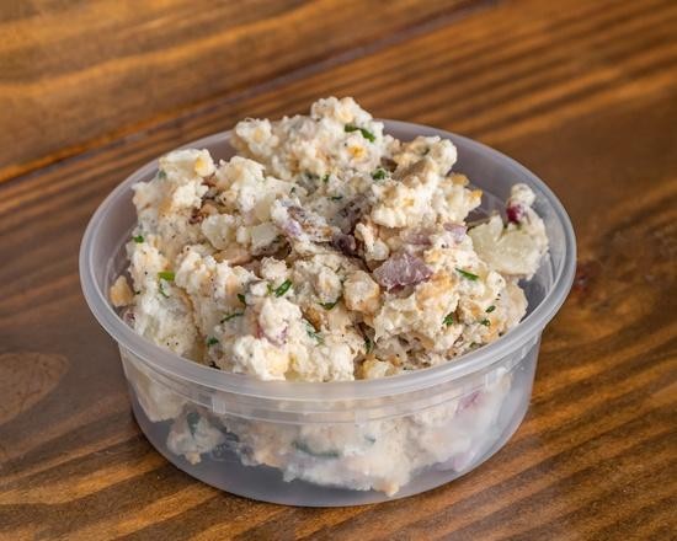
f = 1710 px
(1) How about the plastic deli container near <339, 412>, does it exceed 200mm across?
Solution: nope
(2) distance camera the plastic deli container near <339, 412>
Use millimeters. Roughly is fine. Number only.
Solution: 399
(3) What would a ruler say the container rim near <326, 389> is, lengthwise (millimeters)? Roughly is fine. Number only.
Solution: 110
